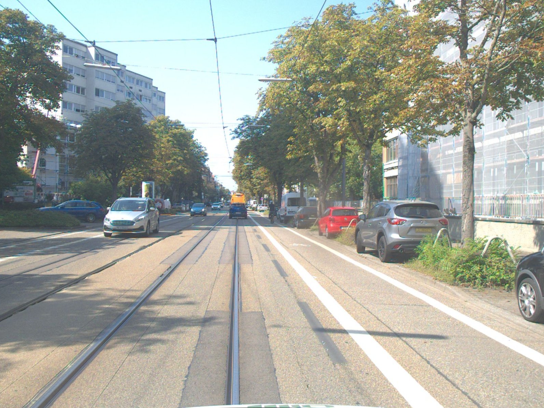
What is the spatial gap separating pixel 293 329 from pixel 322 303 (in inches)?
72.4

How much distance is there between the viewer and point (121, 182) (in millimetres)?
65216

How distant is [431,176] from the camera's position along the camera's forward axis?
46.8 metres

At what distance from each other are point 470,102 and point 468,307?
16.9 feet

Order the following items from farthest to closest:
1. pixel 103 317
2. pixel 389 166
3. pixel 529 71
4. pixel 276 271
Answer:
pixel 389 166 > pixel 529 71 > pixel 276 271 > pixel 103 317

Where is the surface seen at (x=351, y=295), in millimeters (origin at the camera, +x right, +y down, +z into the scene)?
(1319, 1457, 9212)

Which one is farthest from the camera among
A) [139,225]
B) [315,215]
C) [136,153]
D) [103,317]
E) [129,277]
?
[136,153]

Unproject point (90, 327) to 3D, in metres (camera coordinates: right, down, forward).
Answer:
(-2.16, 1.41, 6.53)

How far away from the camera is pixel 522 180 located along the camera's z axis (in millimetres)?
31818

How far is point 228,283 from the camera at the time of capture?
1032 cm

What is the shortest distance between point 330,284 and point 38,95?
2289 cm

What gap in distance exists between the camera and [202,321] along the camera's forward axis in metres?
6.98

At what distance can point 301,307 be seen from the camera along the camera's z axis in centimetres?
793

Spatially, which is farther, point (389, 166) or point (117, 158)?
point (389, 166)

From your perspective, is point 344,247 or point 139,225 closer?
point 344,247

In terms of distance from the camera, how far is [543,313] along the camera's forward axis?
772 centimetres

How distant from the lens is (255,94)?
29.9 meters

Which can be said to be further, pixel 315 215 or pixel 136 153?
pixel 136 153

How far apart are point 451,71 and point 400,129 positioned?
852 cm

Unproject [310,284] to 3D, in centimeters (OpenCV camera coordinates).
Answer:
(73, 144, 1029)

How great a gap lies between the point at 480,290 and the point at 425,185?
127 ft

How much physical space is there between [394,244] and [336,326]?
8.36m

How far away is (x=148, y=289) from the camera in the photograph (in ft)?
31.3
